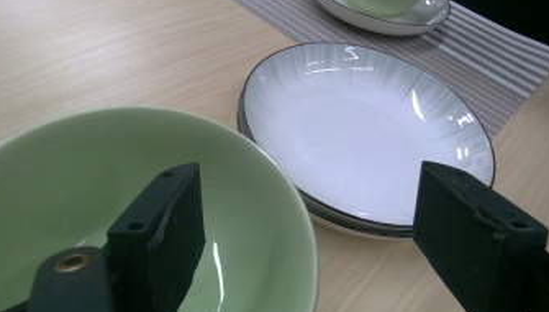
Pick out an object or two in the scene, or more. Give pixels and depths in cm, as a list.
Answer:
- bowl (51, 189): 13.9 cm

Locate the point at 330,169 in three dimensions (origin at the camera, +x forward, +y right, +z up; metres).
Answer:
(0.245, 0.038, -0.010)

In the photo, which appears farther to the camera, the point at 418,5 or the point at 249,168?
the point at 418,5

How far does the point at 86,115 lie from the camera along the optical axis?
0.458ft

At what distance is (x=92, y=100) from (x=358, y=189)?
205 millimetres

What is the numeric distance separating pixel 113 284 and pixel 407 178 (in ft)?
0.742

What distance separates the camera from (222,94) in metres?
0.297

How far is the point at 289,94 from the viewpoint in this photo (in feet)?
0.926

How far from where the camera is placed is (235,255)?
16.2 cm

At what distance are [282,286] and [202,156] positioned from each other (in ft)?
0.213

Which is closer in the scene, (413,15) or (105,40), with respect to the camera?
(105,40)

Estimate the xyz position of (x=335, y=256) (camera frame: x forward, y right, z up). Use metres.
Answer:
(0.216, 0.037, -0.062)

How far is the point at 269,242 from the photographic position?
0.482 feet

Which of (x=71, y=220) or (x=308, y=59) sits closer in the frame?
(x=71, y=220)

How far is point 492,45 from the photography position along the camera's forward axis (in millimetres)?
448

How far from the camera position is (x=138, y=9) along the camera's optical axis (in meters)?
0.362

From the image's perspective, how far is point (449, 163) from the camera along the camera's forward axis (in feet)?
0.854

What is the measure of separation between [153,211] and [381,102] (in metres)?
0.262
